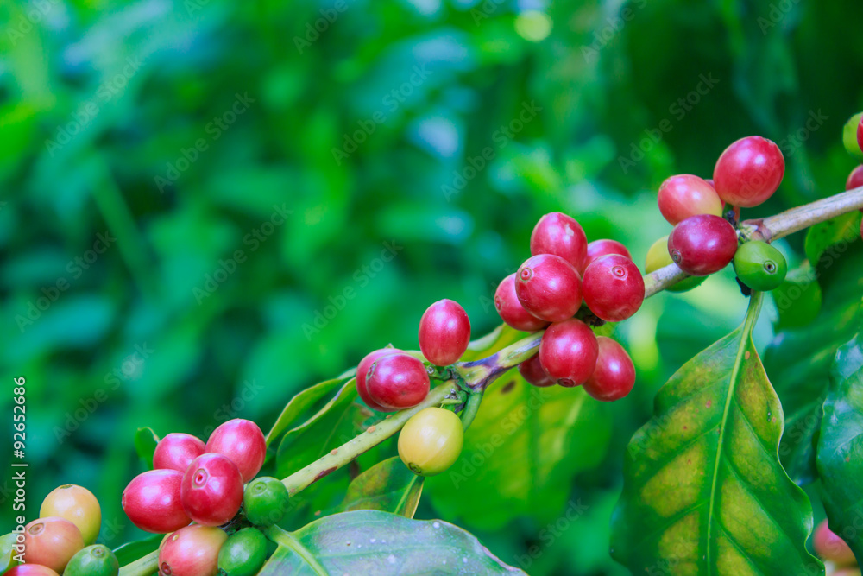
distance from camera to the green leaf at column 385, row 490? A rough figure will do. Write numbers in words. Twenty-one centimetres
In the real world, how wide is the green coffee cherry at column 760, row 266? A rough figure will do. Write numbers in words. One centimetre
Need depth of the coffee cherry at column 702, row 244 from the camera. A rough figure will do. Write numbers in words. Nineteen centimetres
